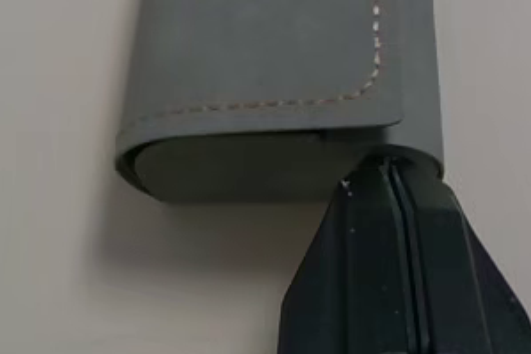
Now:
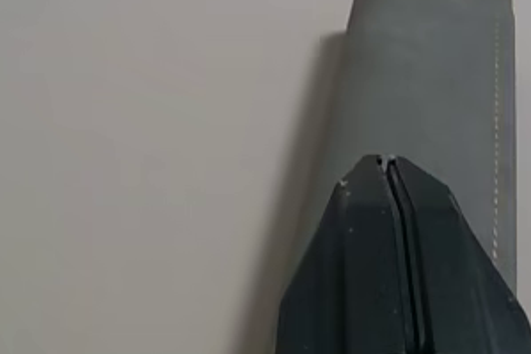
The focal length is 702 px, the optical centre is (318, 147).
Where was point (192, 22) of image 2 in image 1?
out of view
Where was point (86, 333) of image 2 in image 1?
out of view
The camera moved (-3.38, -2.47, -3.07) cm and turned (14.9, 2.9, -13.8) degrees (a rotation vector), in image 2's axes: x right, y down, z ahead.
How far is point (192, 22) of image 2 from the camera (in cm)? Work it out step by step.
In image 1: out of view, so can't triangulate
Estimated depth ≈ 26.6 cm
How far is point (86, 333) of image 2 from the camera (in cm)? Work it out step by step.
In image 1: out of view, so can't triangulate
Estimated depth ≈ 18.1 cm
